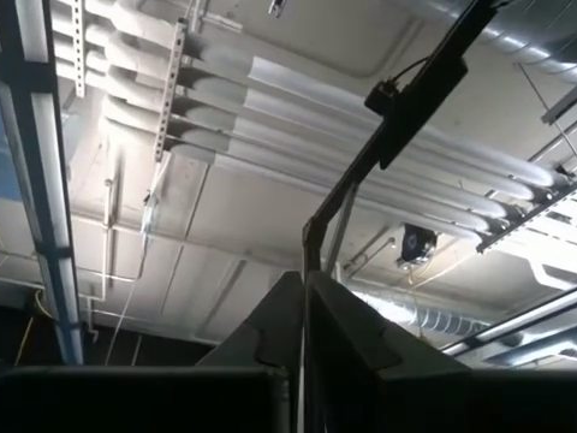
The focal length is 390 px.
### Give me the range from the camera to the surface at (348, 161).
202 cm

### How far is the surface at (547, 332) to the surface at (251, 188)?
308 cm

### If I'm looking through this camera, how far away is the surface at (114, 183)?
285 cm

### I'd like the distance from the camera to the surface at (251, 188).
283 cm

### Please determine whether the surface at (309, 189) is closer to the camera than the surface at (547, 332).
yes

